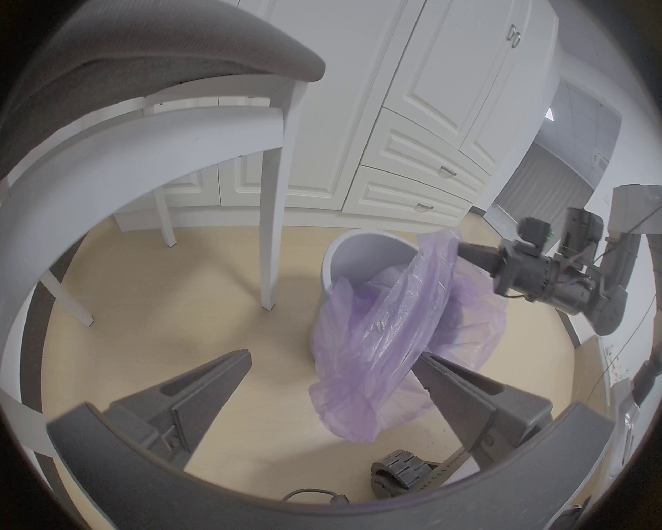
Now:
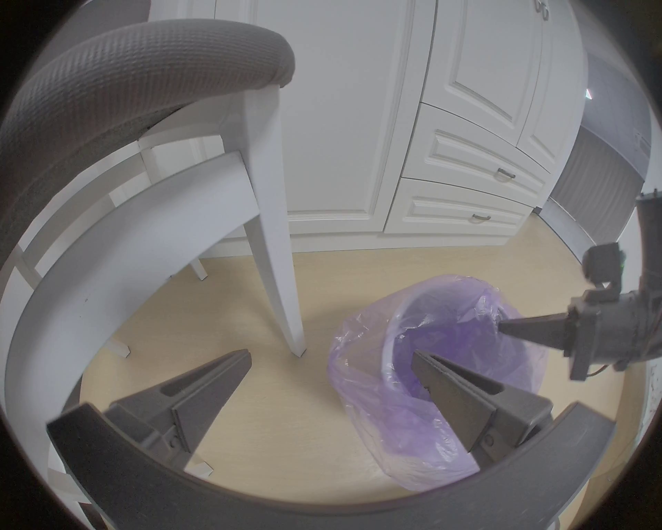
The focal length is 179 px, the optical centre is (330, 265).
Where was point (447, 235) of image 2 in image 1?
[395, 220]
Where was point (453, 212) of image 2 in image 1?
[401, 200]
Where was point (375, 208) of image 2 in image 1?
[336, 189]
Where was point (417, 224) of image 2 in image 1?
[370, 207]
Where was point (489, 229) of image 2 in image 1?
[432, 218]
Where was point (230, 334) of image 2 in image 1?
[202, 293]
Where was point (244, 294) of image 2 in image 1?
[214, 259]
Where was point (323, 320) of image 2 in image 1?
[290, 280]
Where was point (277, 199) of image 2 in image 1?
[291, 142]
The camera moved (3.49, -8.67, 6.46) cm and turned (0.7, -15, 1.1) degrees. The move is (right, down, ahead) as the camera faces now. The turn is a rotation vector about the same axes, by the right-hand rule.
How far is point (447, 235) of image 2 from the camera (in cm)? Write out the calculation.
Same point in image 1: (395, 220)
Lens distortion: too large to triangulate
Depth by eye ~ 60.1 cm
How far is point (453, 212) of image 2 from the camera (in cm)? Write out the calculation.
Same point in image 1: (401, 200)
Lens distortion: too large to triangulate
Depth by eye ~ 50.9 cm
